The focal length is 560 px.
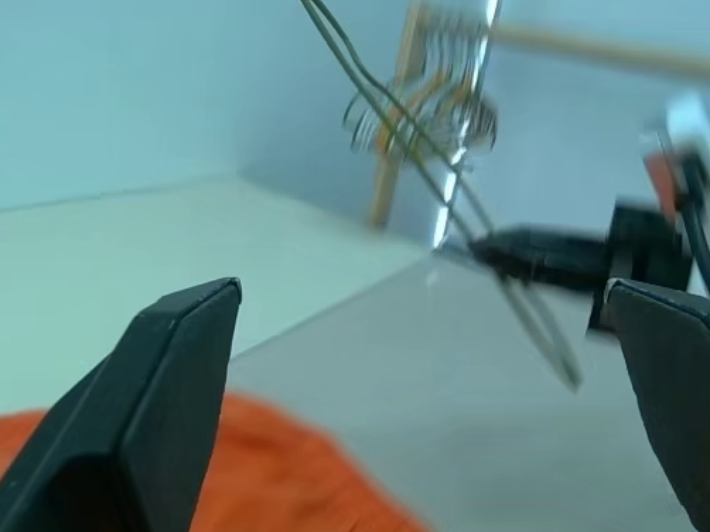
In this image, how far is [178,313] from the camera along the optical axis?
0.262 ft

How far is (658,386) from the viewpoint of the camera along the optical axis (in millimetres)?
87

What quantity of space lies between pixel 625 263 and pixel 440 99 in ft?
1.935

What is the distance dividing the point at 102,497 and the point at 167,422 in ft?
0.036

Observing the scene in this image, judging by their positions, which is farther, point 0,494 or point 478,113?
point 478,113

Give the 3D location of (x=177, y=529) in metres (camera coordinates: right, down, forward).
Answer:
(-0.023, 0.035, 0.074)

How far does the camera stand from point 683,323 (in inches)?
3.15

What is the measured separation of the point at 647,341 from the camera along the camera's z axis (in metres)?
0.091

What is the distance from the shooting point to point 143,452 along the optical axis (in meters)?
0.064

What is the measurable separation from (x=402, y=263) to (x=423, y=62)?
12.19 inches

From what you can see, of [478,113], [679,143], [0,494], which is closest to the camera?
[0,494]

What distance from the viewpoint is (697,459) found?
0.076m

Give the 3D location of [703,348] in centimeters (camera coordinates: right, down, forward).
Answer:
(4.8, 1.1, 7.5)

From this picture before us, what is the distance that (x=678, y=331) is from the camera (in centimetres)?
8.2

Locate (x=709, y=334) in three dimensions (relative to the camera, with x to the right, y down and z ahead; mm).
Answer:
(48, 9, 74)

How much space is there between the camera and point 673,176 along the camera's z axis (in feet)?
0.758

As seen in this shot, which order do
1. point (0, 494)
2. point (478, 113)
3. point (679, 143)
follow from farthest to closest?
1. point (478, 113)
2. point (679, 143)
3. point (0, 494)

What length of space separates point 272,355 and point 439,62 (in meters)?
0.550

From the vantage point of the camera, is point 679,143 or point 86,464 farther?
point 679,143

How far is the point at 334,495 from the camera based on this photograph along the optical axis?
0.318 metres

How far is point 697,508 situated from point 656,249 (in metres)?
0.199
